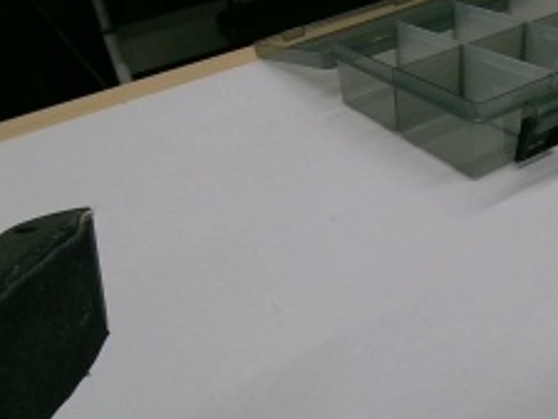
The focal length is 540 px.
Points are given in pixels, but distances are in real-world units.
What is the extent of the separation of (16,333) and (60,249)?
1.5 cm

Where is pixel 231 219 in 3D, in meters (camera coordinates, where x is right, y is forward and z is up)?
(-0.022, 0.263, -0.005)

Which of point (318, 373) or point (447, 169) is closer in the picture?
point (318, 373)

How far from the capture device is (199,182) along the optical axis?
0.976 feet

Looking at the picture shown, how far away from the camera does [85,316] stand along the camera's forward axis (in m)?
0.087

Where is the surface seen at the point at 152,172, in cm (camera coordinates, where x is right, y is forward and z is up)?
(-7.1, 31.5, 2.1)

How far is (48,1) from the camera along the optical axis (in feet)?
5.330

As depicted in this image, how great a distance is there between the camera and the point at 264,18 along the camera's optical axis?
1355mm

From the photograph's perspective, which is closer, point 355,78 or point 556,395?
point 556,395

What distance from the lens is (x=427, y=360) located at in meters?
0.175

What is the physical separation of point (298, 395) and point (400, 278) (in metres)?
0.064

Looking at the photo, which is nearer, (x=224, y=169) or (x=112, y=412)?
(x=112, y=412)

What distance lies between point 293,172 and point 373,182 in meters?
0.045

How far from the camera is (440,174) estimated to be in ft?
0.870

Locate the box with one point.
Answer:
[531, 55]

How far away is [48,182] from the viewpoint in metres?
0.325

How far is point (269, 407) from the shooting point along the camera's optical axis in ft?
0.564

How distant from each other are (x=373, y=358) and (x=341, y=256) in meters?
0.056
